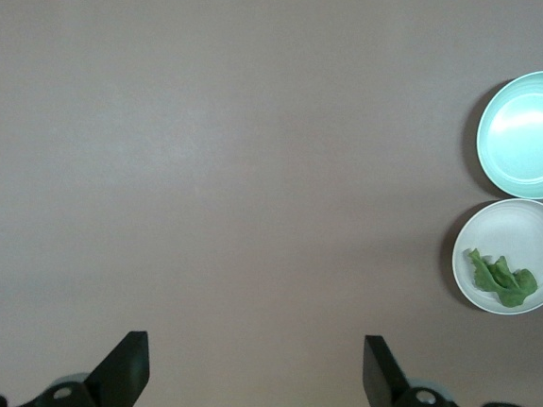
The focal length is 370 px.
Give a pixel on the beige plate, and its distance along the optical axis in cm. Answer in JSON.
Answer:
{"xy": [529, 227], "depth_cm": 59.7}

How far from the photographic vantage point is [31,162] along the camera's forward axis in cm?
63.7

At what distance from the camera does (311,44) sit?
0.591 metres

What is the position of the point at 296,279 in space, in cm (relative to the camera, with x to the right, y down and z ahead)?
(4.5, 13.2, 63.6)

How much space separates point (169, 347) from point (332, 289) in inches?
12.46

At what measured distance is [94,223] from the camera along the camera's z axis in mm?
643

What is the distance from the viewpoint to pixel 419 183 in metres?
0.607

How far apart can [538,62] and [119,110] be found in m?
0.684

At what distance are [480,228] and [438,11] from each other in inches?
14.02

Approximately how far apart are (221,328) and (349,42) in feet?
1.746

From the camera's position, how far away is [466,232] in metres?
0.598

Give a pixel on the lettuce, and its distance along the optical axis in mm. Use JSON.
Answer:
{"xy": [502, 279], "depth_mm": 585}

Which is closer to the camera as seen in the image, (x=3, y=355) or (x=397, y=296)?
(x=397, y=296)

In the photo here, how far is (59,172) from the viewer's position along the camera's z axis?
2.088ft

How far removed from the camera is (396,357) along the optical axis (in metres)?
0.643

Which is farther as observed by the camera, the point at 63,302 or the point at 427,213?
the point at 63,302

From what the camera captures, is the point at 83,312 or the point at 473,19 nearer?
the point at 473,19

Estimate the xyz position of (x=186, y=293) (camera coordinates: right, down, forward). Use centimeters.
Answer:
(-15.1, 16.0, 64.9)

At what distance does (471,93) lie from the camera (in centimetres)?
58.6
